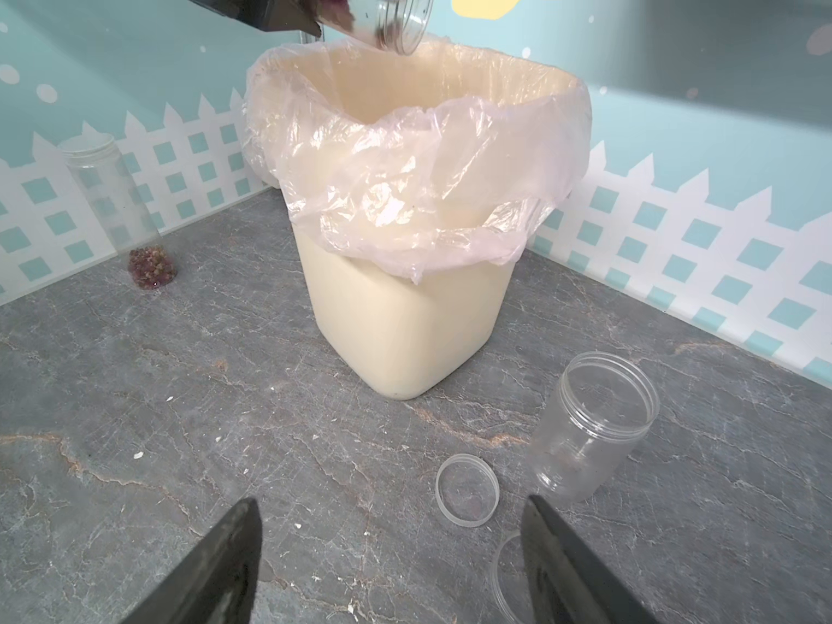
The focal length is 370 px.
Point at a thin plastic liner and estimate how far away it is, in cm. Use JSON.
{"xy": [421, 156], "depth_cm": 18.6}
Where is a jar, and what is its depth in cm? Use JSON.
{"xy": [97, 167], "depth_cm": 41.2}
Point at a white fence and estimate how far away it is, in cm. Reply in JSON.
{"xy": [745, 217], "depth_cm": 43.6}
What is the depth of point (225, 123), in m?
0.686
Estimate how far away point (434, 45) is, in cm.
36.5
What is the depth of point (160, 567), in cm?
28.9
